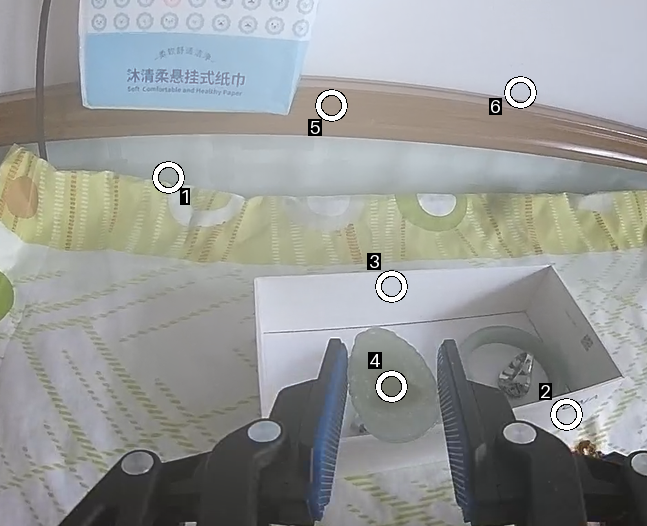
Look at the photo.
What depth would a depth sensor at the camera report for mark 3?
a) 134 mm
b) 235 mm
b) 235 mm

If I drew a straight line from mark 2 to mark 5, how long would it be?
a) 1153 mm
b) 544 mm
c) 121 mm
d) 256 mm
d) 256 mm

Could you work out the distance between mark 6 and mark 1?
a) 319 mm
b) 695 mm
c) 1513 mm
a) 319 mm

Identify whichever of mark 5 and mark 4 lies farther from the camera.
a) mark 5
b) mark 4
a) mark 5

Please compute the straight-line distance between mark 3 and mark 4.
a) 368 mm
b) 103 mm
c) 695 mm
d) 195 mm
b) 103 mm

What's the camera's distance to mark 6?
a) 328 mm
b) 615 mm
a) 328 mm

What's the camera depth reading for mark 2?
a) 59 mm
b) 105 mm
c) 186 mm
c) 186 mm

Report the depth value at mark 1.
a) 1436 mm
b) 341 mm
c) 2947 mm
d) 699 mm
b) 341 mm

